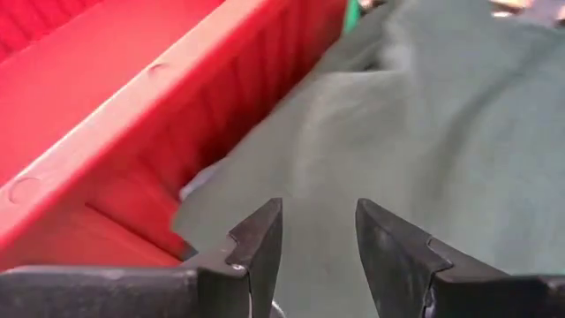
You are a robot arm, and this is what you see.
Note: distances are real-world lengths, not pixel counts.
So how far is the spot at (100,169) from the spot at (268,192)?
~7.6 cm
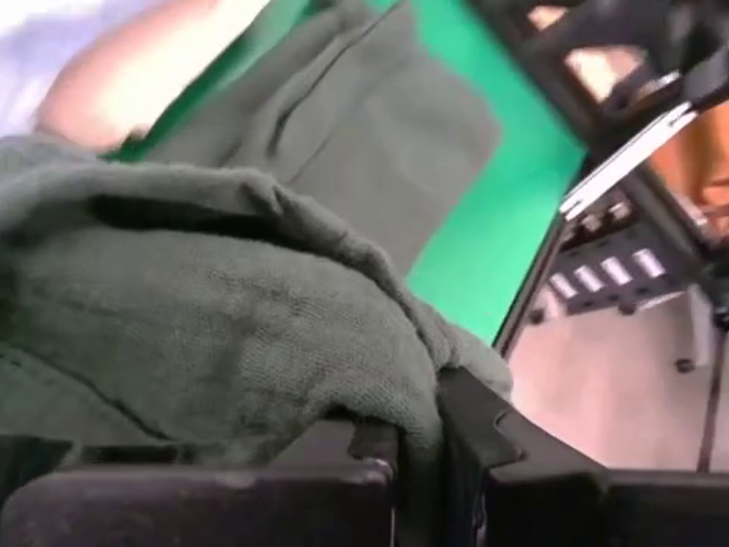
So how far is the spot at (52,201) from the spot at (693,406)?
~257.9 cm
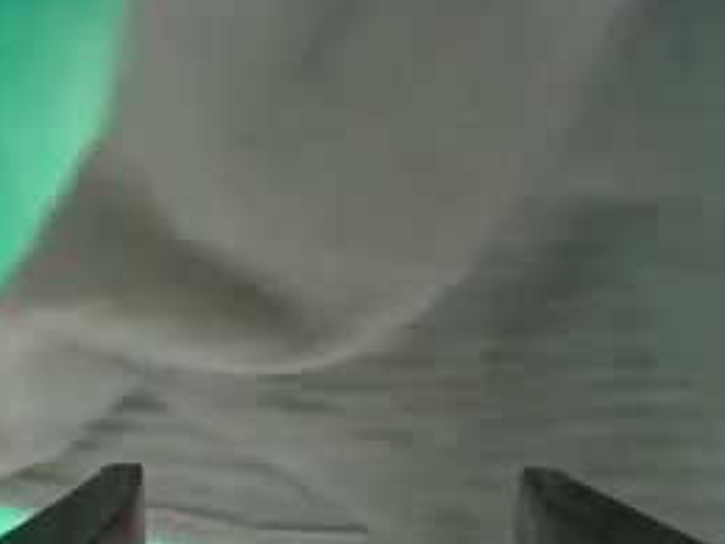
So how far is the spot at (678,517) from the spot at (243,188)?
~11.1 cm
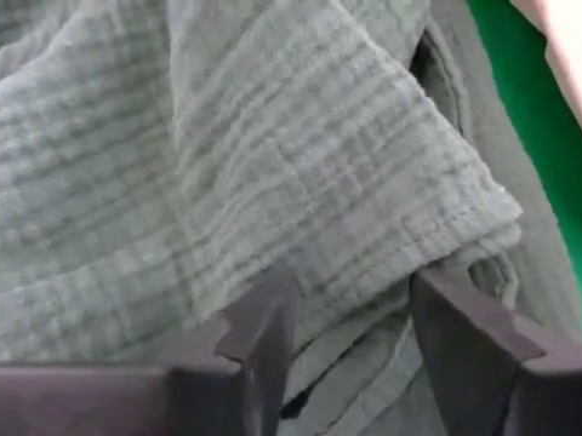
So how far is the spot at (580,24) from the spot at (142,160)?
~17.0 cm
